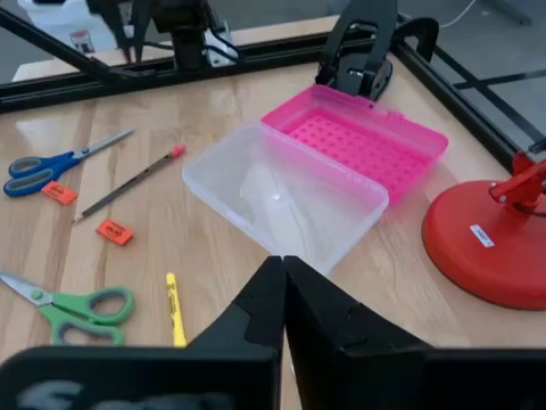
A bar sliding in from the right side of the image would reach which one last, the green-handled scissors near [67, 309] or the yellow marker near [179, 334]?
the green-handled scissors

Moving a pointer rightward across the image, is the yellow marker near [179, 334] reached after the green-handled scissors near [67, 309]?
yes

